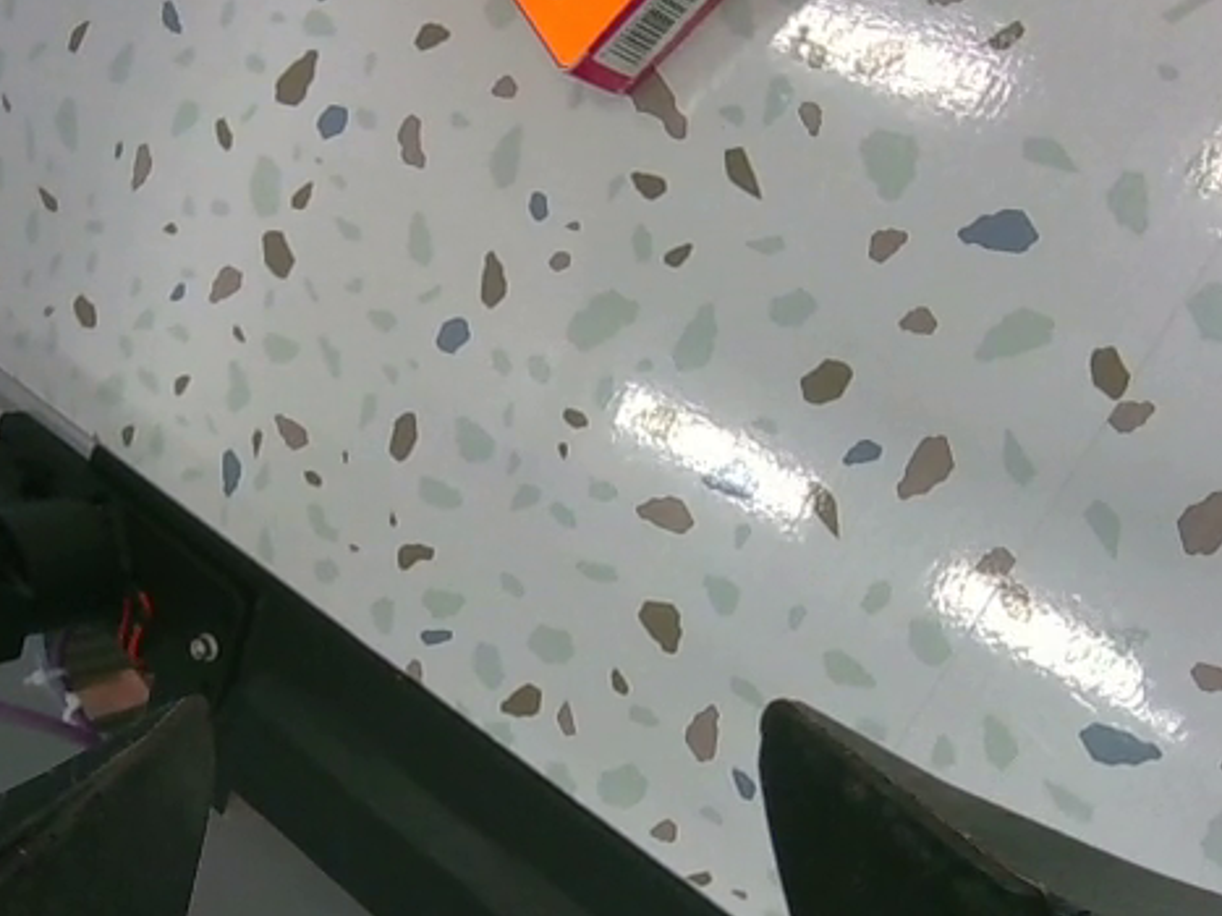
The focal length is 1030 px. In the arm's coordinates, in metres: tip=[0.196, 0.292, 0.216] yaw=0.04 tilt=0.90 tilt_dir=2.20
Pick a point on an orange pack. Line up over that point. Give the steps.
Orange pack: pixel (611, 17)
Spot straight below the gripper: (874, 569)
Error right in the image ≈ -0.067 m
Error up in the image ≈ 0.156 m
Image right, in the arm's axes = (cos(yaw), sin(yaw)) = (cos(0.04), sin(0.04)) = (0.999, 0.040)
Image up, in the arm's axes = (-sin(yaw), cos(yaw)) = (-0.040, 0.999)
Move = error right × image right + error up × image up = -0.067 × (0.999, 0.040) + 0.156 × (-0.040, 0.999) = (-0.073, 0.153) m
Goal = tip + move = (0.196, 0.292) + (-0.073, 0.153) = (0.123, 0.445) m
Length of the move = √((-0.073)² + 0.153²) = 0.170 m
Lined up to begin with (within 0.02 m)? 0.170 ≥ 0.02, so no
